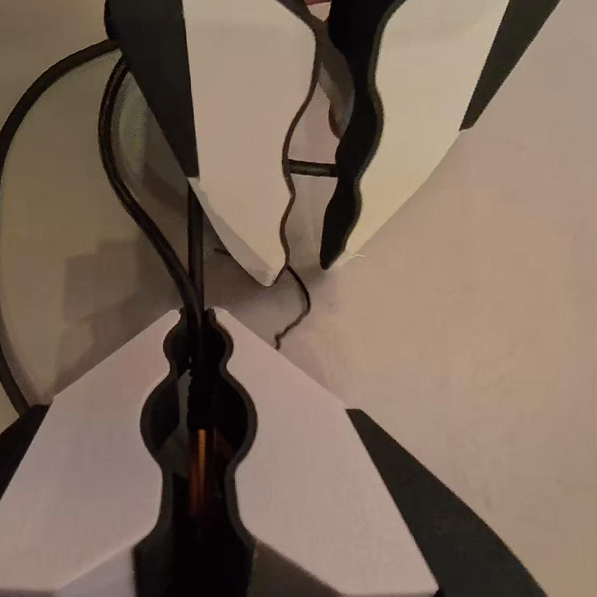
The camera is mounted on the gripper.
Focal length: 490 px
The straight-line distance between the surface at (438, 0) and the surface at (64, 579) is 12.4 cm.
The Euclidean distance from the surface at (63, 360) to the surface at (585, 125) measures 22.8 cm.
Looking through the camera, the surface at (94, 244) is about 16.3 cm away.
